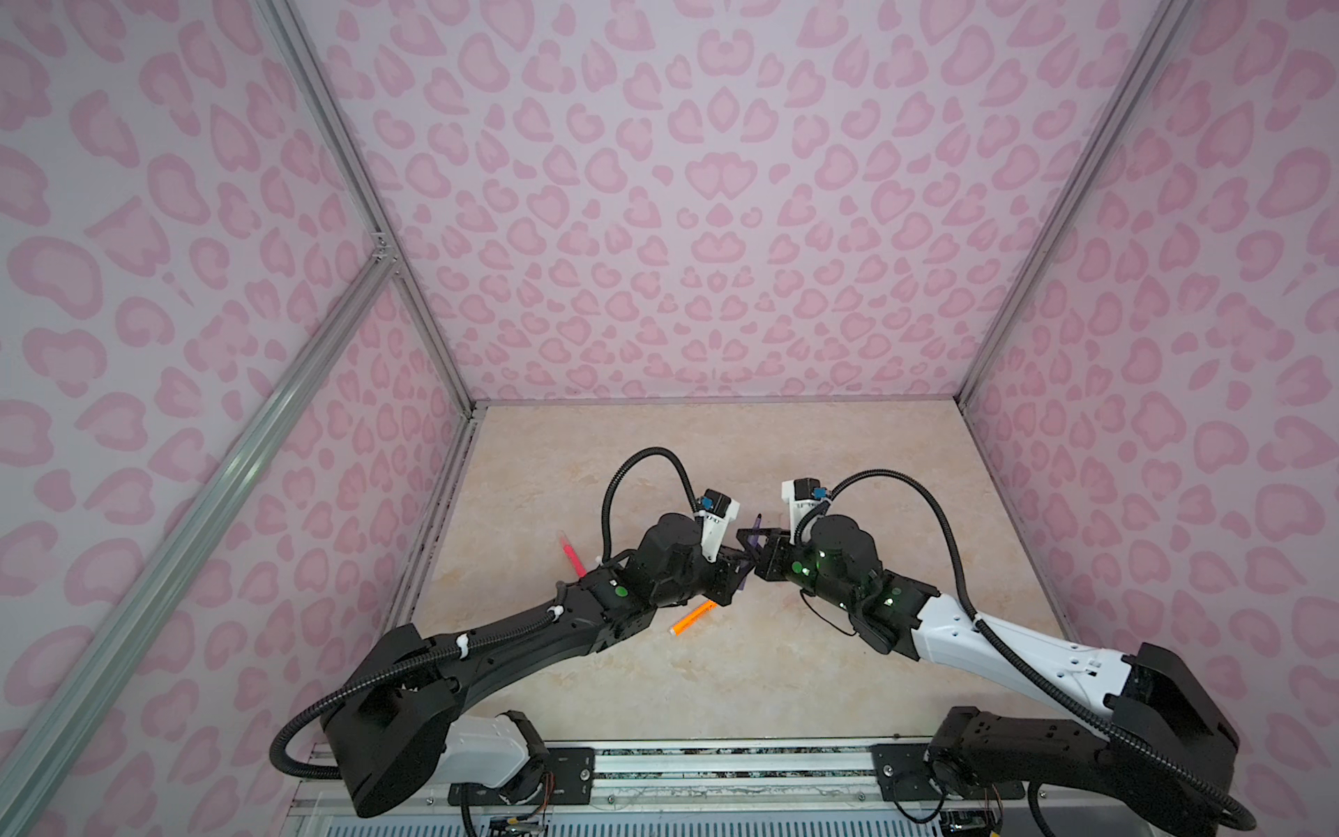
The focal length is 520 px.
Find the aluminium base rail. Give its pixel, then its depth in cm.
(628, 775), 76.1 cm
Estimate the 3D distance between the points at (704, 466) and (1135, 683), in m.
0.772
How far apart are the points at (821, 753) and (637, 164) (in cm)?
97.5
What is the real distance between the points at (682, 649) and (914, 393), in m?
0.824
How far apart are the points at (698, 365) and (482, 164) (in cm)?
56.1
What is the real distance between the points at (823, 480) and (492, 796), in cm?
64.1
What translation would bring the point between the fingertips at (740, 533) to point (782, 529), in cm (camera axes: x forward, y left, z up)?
-7.5, -5.0, 1.7
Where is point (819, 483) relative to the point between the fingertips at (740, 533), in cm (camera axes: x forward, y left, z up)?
-6.4, -10.4, 8.1
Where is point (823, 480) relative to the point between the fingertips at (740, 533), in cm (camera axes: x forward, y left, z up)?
-6.8, -10.8, 8.5
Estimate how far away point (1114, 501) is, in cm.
84.6
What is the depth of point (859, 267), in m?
1.016
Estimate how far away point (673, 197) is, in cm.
91.5
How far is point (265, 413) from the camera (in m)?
0.674
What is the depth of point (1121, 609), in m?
0.839
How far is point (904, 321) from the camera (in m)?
1.109
